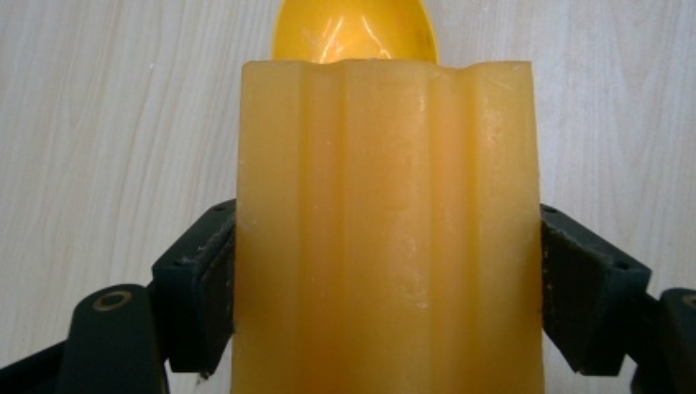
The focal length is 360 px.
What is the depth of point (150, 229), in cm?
23.1
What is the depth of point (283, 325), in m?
0.076
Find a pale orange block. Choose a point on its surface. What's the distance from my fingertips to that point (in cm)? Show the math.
Where the fingertips would meet: pixel (378, 220), depth ≈ 11.4 cm
Pale orange block: pixel (386, 238), depth ≈ 7.4 cm
Ahead = object depth − fingertip depth = 7.4 − 11.4 = -4.0 cm
Right of the fingertips ≈ -0.2 cm
Down from the fingertips ≈ 0.1 cm
Straight-line distance = √(ahead² + right² + down²) = √((-4.0)² + (-0.2)² + 0.1²) = 4.0 cm
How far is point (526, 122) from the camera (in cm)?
7.8
